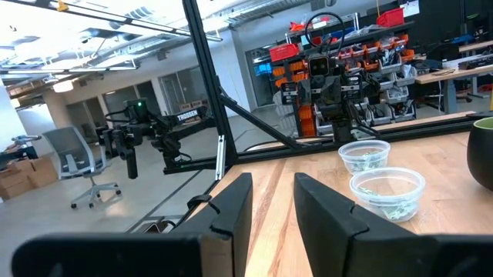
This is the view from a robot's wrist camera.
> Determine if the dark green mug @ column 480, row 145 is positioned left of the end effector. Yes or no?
No.
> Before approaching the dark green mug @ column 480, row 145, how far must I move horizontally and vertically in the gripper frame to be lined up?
In the end effector's frame, pointing the fingers straight at the dark green mug @ column 480, row 145 calls for a shift of 0.33 m right and 0.08 m down.
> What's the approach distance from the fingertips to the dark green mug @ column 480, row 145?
The gripper's remaining advance to be level with the dark green mug @ column 480, row 145 is 0.25 m.
